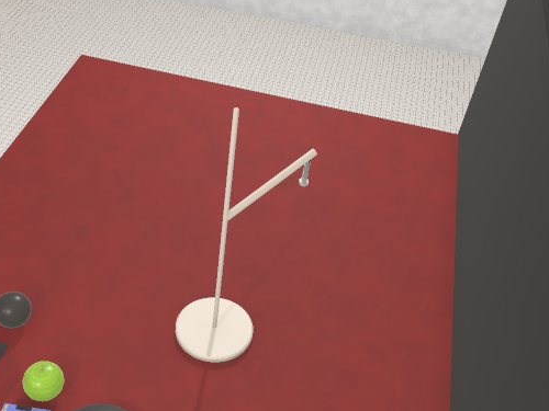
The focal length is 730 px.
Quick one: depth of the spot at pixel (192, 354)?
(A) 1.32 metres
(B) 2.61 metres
(A)
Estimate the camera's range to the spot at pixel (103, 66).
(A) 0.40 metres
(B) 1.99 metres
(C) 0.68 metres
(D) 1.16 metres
(B)
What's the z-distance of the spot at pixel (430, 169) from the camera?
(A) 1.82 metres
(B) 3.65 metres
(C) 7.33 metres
(A)
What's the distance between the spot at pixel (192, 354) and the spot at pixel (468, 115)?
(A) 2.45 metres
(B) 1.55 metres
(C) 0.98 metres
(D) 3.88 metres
(C)
